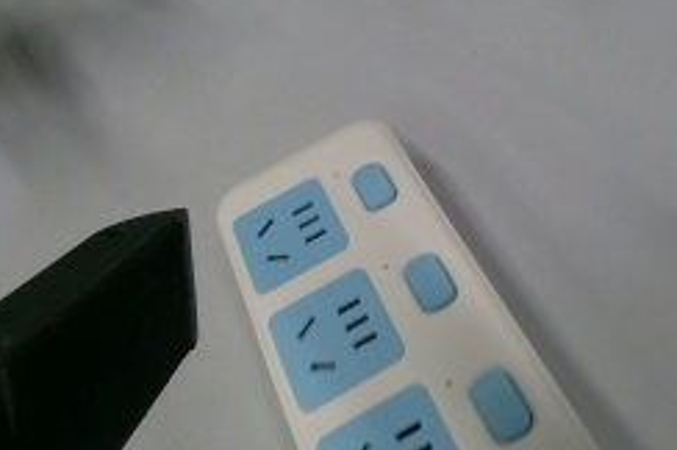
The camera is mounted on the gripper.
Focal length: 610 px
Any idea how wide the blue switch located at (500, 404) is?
approx. 0.012 m
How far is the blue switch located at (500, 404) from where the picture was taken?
approx. 0.160 m
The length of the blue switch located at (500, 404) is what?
approx. 0.018 m
